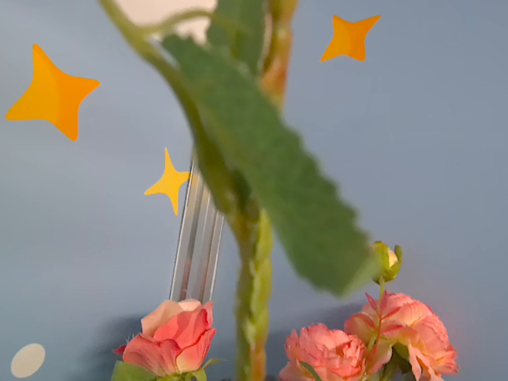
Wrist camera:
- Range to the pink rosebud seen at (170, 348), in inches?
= 12.4
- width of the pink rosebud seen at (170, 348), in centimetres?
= 6.7
